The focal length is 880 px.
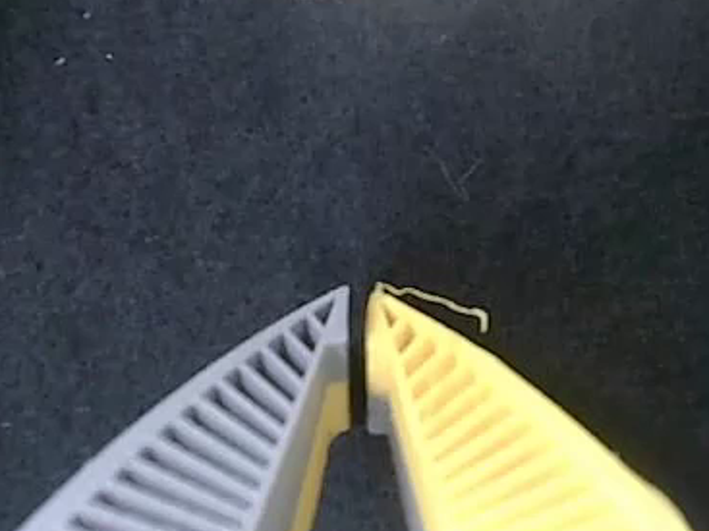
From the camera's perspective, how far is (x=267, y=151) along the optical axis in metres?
0.13

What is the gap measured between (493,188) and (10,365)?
8.0cm

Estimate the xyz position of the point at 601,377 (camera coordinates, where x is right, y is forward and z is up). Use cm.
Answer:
(3.6, 12.7, -1.6)

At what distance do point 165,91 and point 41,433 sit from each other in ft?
0.18

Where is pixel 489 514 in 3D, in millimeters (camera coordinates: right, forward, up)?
(14, 91, -25)

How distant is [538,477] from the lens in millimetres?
94

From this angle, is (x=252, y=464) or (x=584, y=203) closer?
(x=252, y=464)

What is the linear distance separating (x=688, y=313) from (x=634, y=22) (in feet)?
0.14

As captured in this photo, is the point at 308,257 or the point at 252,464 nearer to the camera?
the point at 252,464

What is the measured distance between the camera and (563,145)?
12.6 centimetres

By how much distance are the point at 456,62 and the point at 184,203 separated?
4.7 centimetres

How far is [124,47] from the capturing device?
5.39 inches

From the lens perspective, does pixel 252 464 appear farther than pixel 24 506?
No

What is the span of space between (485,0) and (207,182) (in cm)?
5.0

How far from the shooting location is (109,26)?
0.14 m

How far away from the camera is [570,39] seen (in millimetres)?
125

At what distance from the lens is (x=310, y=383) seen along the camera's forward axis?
0.11 meters

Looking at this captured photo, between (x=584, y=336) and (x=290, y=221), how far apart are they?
47 mm

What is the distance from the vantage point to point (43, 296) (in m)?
0.14

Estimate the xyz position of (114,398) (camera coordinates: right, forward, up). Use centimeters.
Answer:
(-3.7, 14.0, -2.0)

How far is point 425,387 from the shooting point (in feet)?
0.36
